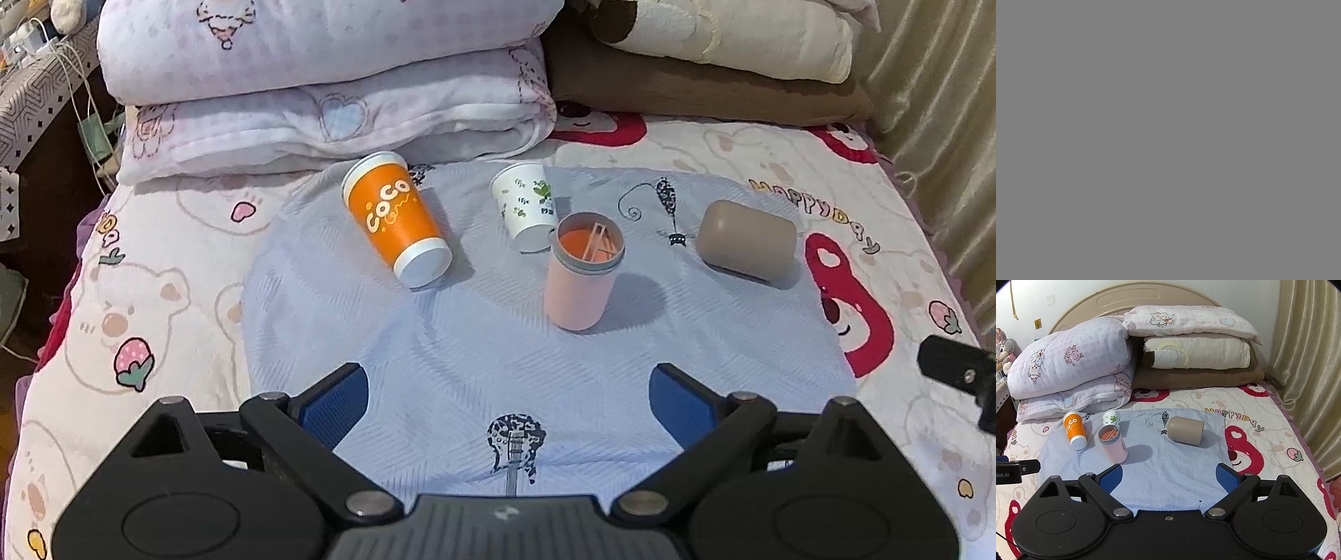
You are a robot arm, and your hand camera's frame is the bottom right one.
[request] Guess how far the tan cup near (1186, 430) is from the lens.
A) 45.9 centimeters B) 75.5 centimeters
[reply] A) 45.9 centimeters
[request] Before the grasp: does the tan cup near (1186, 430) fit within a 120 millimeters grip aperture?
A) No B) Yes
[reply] B) Yes
